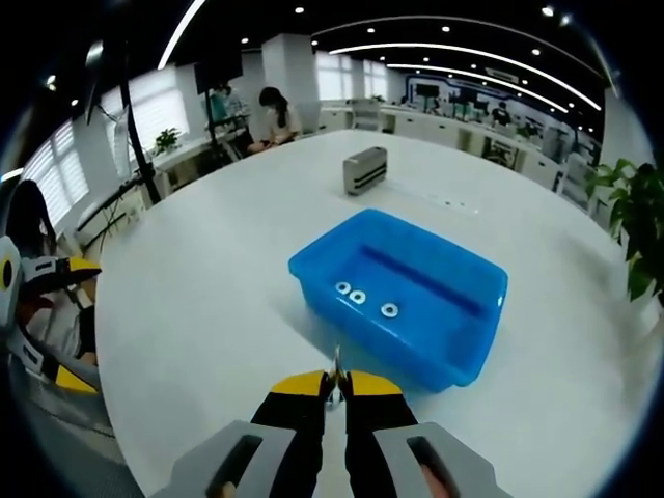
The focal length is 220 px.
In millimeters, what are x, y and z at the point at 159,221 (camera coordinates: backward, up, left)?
(-388, 104, 411)

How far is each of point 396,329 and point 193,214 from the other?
43.7cm

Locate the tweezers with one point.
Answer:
(336, 363)

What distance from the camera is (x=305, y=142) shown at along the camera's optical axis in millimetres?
756

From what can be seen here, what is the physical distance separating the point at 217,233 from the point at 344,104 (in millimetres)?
5977

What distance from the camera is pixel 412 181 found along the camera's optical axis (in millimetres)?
422

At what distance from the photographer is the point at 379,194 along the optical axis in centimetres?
37.5

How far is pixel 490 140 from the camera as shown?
2.834 meters

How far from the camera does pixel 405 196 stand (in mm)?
366

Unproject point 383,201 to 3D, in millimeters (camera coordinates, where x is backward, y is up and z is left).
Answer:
(-353, 108, -82)

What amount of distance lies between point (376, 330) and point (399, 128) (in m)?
2.659

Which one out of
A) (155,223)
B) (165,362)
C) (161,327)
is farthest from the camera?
(155,223)

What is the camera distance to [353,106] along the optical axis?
227.8 cm

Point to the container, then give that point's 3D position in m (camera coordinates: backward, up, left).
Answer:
(416, 311), at (-0.194, -0.043, -0.077)

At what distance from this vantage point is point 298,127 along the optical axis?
5.928ft

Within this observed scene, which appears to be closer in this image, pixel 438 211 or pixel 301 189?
pixel 438 211

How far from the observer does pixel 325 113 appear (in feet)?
8.555

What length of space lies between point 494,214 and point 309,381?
1.366ft

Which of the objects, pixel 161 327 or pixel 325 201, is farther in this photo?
pixel 325 201
